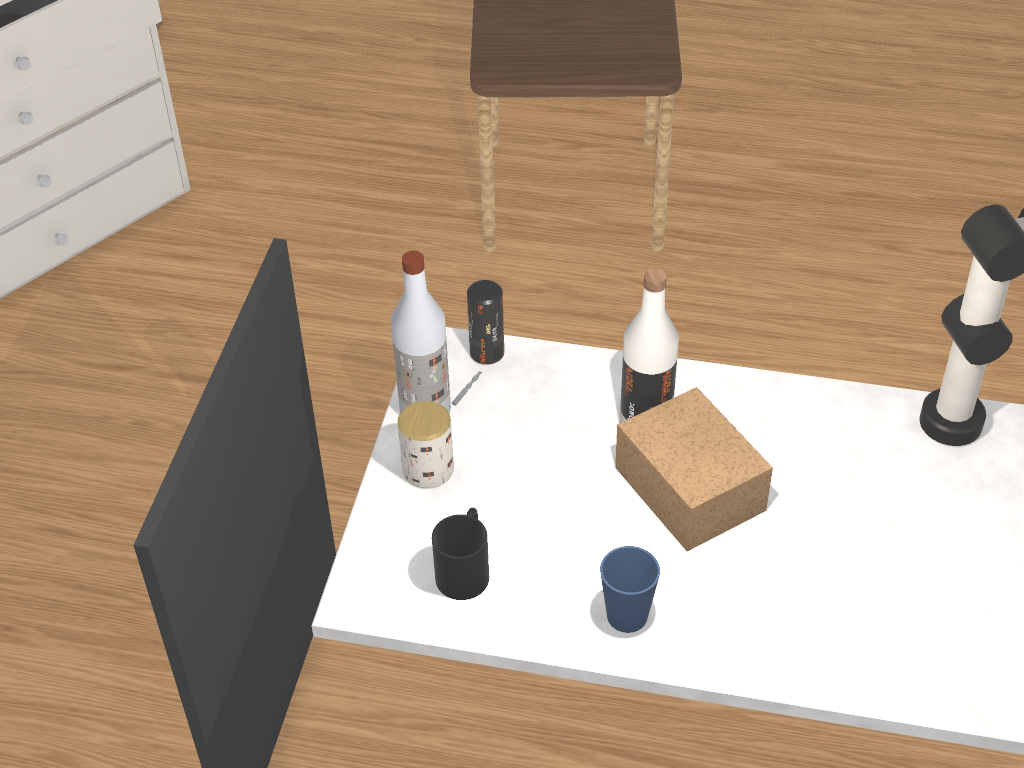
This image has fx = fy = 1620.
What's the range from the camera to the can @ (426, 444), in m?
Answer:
about 2.23 meters
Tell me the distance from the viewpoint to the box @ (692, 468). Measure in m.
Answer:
about 2.19 meters
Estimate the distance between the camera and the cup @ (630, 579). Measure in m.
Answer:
about 2.13 meters
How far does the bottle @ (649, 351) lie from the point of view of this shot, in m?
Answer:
about 2.21 meters
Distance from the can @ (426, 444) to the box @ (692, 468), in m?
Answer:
about 0.36 meters
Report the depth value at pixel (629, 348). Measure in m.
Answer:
about 2.22 meters
